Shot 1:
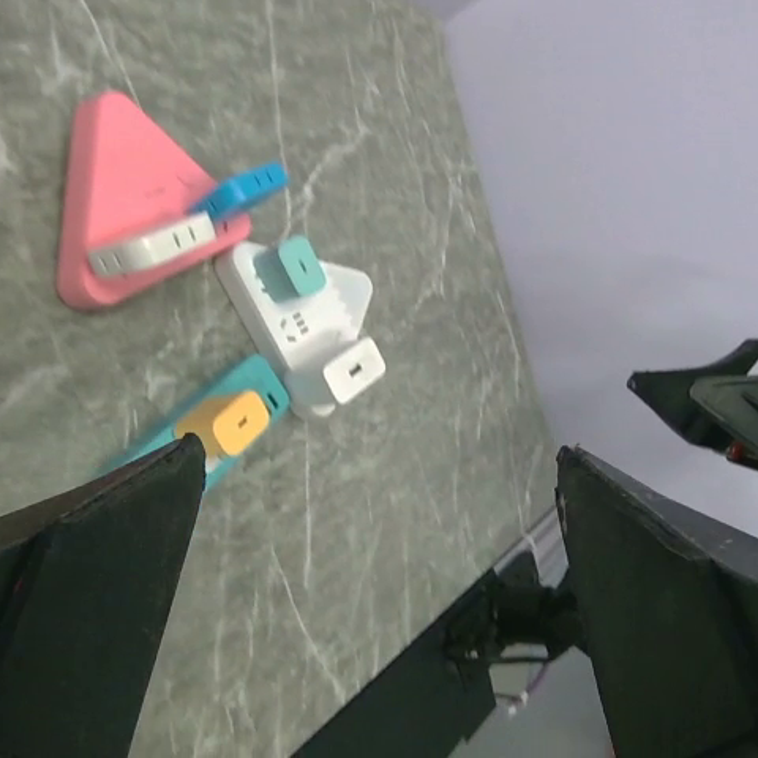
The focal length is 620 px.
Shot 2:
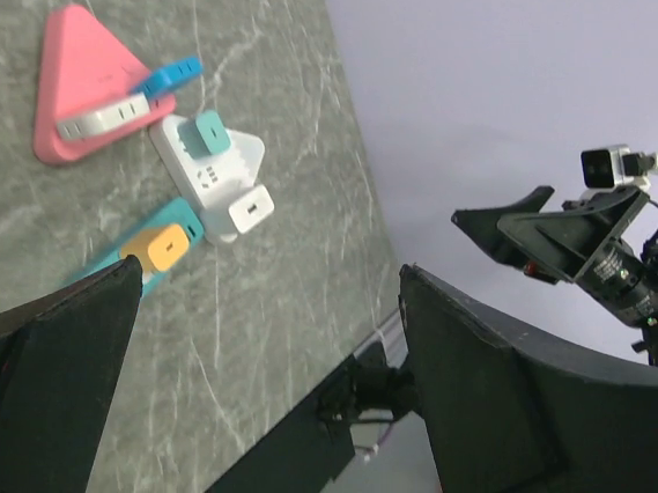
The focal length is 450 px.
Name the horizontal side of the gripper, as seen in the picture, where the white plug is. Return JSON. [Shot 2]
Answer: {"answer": "left"}
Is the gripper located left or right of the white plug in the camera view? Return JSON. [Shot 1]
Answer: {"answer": "right"}
